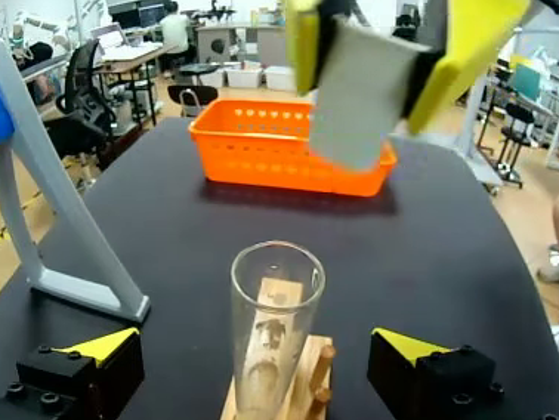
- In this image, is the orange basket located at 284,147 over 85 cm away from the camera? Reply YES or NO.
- NO
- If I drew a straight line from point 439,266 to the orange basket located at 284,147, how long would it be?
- 25 cm
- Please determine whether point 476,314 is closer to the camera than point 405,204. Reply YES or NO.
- YES
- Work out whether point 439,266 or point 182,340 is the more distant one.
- point 439,266
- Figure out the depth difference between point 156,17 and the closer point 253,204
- 403 cm
